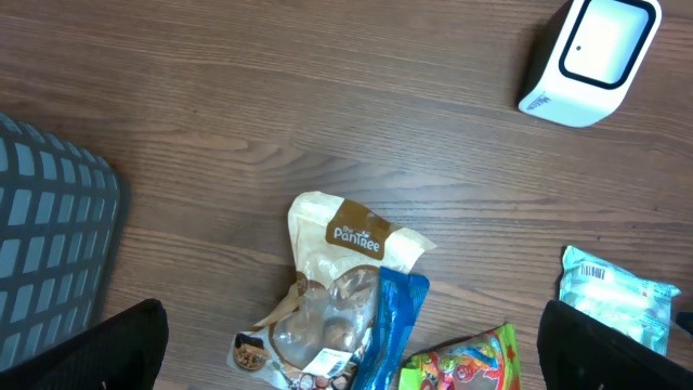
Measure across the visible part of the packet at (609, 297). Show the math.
Real span ≈ 13.2 cm
Edge pixels: (560, 278), (670, 321)
Span in pixels = √((670 − 560)² + (321 − 278)²) = 118 px
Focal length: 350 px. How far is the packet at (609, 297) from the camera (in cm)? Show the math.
Depth = focal length × real span ÷ span in pixels = 350 × 13.2 ÷ 118 = 39.2 cm
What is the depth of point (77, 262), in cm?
31.5
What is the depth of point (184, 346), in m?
0.398
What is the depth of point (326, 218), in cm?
37.1
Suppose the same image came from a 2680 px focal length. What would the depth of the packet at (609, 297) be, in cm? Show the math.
Depth = focal length × real span ÷ span in pixels = 2680 × 13.2 ÷ 118 = 299.8 cm
